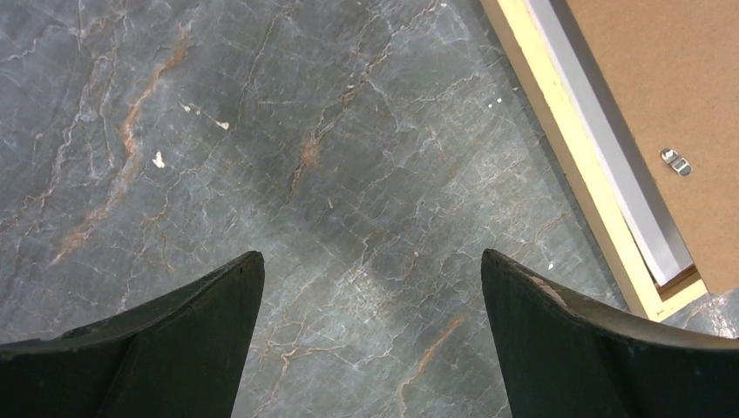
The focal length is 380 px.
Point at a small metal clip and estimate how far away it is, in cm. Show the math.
Pixel: (675, 161)
Edges: (662, 150), (689, 173)
Apparent size = sqrt((689 - 662)^2 + (173 - 150)^2) = 35 px
True size: about 2.3 cm
Distance from the camera = focal length * true size / apparent size = 380 * 2.3 / 35 = 25.0 cm
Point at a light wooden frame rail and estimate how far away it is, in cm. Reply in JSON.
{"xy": [655, 302], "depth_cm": 28.2}
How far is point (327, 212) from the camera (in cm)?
26.1
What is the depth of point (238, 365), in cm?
11.9
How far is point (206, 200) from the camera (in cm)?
25.0
